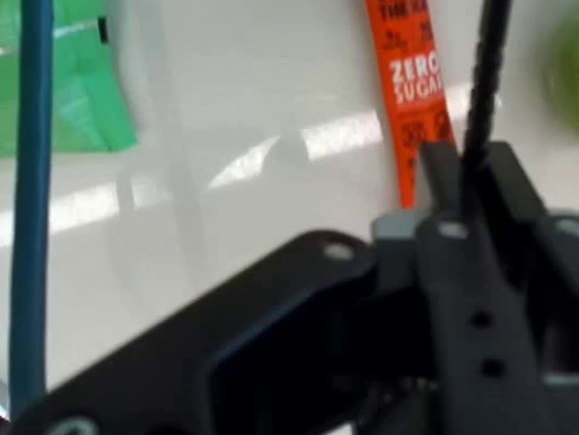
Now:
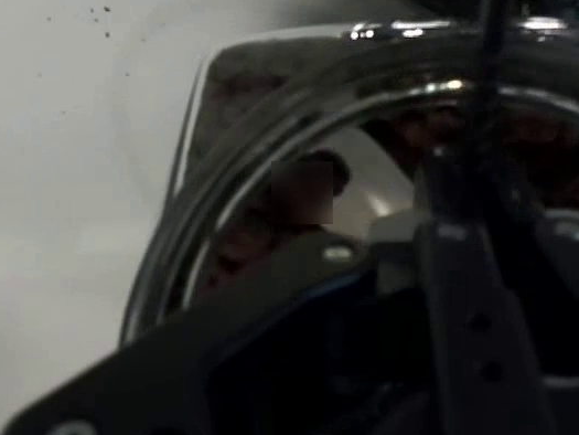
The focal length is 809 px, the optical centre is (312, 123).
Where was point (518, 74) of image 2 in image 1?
out of view
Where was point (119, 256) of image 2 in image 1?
out of view
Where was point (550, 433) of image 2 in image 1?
on the gripper
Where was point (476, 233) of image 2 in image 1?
on the gripper
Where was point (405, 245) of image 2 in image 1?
on the gripper
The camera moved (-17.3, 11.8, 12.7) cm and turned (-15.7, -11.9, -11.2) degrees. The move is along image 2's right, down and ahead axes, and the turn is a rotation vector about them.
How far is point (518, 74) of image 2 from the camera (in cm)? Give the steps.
In image 1: out of view, so can't triangulate
Depth by eye: about 16.6 cm
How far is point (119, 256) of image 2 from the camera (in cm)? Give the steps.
In image 1: out of view, so can't triangulate
Depth by eye: about 32.0 cm
